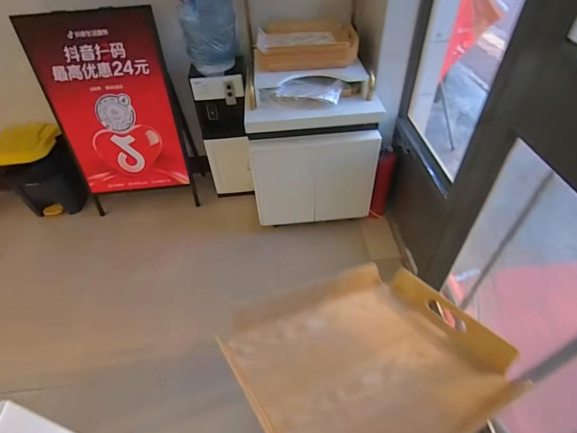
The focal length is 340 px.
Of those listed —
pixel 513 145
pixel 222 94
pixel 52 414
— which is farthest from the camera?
pixel 222 94

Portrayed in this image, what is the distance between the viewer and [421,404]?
19.24 inches

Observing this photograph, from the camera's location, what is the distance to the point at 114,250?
5.997 ft

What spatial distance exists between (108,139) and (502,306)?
1.89 m

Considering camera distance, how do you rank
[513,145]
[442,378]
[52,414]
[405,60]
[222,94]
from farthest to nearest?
[222,94]
[405,60]
[52,414]
[513,145]
[442,378]

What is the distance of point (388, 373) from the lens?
0.53 metres

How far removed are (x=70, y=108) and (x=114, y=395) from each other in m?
1.32

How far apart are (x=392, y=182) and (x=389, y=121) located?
0.33 m

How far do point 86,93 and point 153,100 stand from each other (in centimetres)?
30.7

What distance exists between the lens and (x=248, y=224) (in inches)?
73.27

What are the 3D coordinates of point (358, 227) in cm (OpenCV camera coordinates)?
(38.3, 6.3, 185.0)

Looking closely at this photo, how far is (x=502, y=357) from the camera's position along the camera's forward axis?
56.4 centimetres

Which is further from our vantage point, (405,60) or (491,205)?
(405,60)

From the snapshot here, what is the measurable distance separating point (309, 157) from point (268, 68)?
0.43m

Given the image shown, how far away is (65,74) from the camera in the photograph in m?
1.56

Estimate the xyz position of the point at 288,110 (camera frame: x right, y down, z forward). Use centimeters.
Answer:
(0.1, -44.9, 143.3)

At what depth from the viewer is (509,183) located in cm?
111.3

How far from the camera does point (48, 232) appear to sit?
78.54 inches

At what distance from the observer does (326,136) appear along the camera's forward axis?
1518 millimetres

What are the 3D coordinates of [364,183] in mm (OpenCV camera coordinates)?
(370, -159, 1637)

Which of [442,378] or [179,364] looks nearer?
[442,378]

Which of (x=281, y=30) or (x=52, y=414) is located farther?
(x=281, y=30)

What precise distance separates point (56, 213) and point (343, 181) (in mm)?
1667
